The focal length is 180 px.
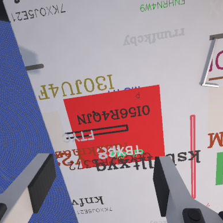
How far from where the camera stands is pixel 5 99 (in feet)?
3.640

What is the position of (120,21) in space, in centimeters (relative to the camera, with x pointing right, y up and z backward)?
(0.9, 9.2, -17.9)

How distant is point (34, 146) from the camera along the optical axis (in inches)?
48.16

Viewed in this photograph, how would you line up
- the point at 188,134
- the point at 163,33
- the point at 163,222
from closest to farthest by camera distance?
1. the point at 163,33
2. the point at 188,134
3. the point at 163,222

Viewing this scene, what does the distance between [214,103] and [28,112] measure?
1130mm

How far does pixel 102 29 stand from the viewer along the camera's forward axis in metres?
0.183

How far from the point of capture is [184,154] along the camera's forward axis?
231 millimetres

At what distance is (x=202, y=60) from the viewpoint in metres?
0.187

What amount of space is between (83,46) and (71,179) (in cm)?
18.2

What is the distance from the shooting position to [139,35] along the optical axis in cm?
18.2

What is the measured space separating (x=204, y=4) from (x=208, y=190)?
0.789 feet

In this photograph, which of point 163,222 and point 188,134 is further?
point 163,222

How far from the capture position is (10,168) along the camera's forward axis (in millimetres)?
1302

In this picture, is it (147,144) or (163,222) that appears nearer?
(147,144)

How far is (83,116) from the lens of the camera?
0.719ft

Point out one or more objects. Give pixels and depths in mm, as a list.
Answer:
- hex key (208,66): 186 mm

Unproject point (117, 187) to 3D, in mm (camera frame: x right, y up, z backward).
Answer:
(9, -111, -257)

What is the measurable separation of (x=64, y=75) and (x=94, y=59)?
0.128 feet
